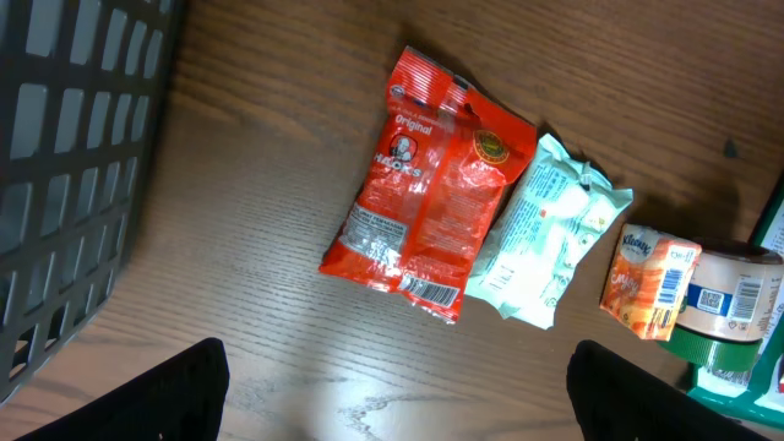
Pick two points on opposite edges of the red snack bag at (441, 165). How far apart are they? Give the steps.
Actual size ~ 15.0 cm
Opposite edges: (393, 291), (472, 88)
Apparent size = sqrt((472 - 393)**2 + (291 - 88)**2) = 218 px
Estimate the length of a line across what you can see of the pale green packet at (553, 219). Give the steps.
Actual size ~ 12.7 cm
Opposite edges: (497, 307), (589, 164)
Apparent size = sqrt((589 - 497)**2 + (307 - 164)**2) = 170 px
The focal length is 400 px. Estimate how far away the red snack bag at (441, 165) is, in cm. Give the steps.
Depth = focal length * actual size / apparent size = 400 * 15.0 / 218 = 27.5 cm
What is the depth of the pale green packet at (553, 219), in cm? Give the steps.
Depth = focal length * actual size / apparent size = 400 * 12.7 / 170 = 29.9 cm
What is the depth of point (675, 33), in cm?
28.8
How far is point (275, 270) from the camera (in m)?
0.30
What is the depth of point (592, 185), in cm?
28.6
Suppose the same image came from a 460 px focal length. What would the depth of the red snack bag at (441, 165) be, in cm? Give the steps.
Depth = focal length * actual size / apparent size = 460 * 15.0 / 218 = 31.7 cm
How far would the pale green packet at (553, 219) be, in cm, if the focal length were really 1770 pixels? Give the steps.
Depth = focal length * actual size / apparent size = 1770 * 12.7 / 170 = 132.2 cm
